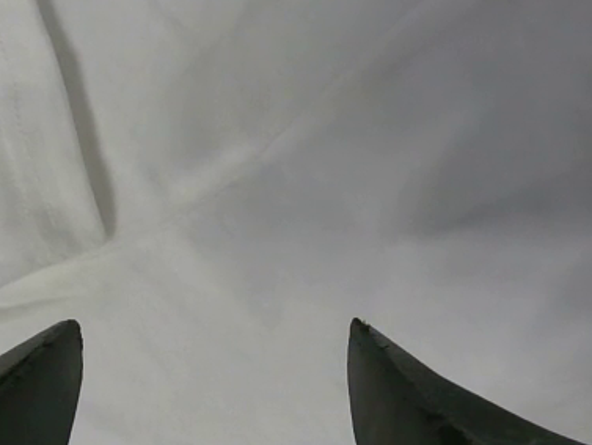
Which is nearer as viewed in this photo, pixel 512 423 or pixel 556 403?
pixel 512 423

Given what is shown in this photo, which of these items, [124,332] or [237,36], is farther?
[124,332]

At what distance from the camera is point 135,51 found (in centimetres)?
16.6

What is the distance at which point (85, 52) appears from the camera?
170 millimetres

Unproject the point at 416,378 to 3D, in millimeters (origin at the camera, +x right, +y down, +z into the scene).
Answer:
(20, 26, 106)

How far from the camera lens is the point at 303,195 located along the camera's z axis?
17.3 centimetres

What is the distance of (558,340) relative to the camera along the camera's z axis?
6.83 inches

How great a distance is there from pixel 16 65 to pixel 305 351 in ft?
0.403

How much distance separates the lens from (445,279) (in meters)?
0.174

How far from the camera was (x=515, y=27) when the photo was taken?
0.144 m

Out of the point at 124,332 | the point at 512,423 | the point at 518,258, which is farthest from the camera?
the point at 124,332

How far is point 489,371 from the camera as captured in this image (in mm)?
183

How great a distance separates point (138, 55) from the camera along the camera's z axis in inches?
6.56

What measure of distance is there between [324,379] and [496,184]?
0.083 m

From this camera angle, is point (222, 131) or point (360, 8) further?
point (222, 131)

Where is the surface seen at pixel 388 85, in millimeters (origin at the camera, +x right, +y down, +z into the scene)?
(22, -33, 155)

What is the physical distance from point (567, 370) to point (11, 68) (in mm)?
180

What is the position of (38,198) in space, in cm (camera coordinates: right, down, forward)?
(-7.9, -0.7, 18.3)

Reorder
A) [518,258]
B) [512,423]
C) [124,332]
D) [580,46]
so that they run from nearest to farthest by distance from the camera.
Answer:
[512,423] → [580,46] → [518,258] → [124,332]

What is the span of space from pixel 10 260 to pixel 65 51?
6.6 cm

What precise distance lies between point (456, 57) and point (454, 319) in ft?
0.237

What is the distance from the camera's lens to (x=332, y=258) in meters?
0.180
